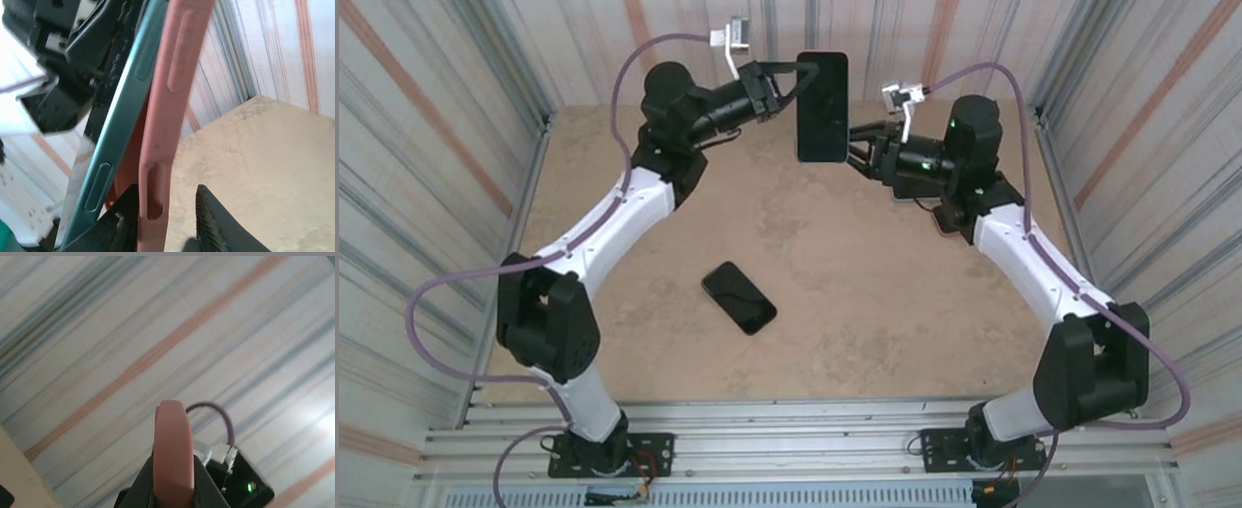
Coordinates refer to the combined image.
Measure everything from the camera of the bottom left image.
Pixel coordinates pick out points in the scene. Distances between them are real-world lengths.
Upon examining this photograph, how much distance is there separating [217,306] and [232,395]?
24.1 cm

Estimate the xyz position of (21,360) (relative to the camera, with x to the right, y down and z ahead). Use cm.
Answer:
(-40.8, -6.0, 70.1)

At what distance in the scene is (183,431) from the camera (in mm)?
81

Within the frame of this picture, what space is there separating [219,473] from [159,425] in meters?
0.126

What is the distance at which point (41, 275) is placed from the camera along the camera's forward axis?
547mm

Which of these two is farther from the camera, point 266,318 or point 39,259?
point 266,318

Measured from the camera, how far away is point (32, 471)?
2.084 feet

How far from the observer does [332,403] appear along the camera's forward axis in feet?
2.168

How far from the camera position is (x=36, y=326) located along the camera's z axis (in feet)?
2.202

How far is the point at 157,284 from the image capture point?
67.2 centimetres

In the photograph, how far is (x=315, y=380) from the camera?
661 millimetres

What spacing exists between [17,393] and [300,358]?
782 millimetres

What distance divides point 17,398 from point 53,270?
372 millimetres

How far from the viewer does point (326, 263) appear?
2.121 feet

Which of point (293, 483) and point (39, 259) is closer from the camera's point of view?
point (39, 259)

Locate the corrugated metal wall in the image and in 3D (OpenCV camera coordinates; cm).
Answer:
(157, 322), at (-2.7, -15.8, 67.8)

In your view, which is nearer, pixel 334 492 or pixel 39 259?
pixel 39 259

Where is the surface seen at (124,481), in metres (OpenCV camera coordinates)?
(-0.121, 0.277, 0.702)
